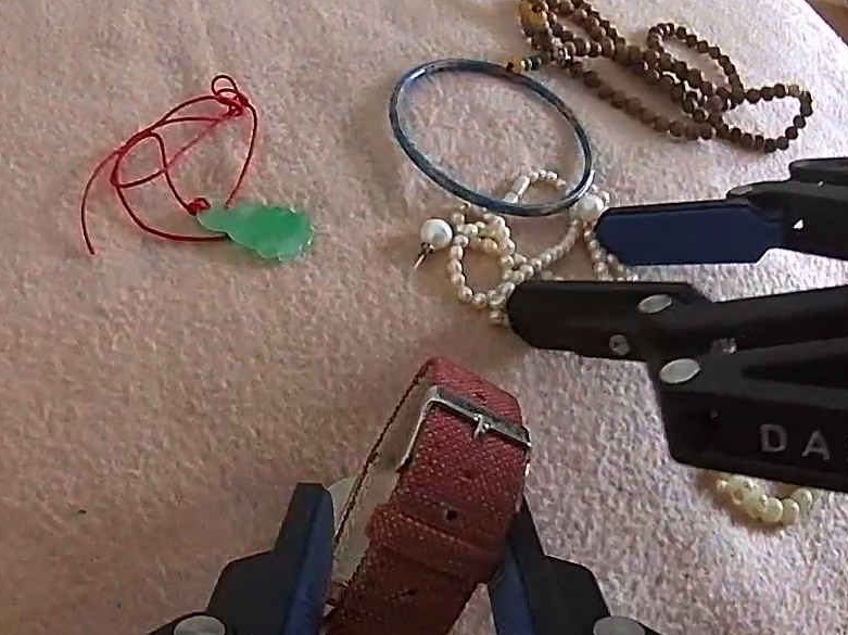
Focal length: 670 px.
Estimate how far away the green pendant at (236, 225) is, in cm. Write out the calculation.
True size ≈ 3.1 cm
Edge pixels: (196, 217), (310, 240)
Size in the image = √((310 - 196)² + (240 - 217)²) = 116 px
Depth = focal length · true size / size in the image = 670 · 3.1 / 116 = 17.9 cm
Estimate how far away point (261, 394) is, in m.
0.15
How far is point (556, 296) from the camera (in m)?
0.16
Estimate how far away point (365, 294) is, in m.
0.17
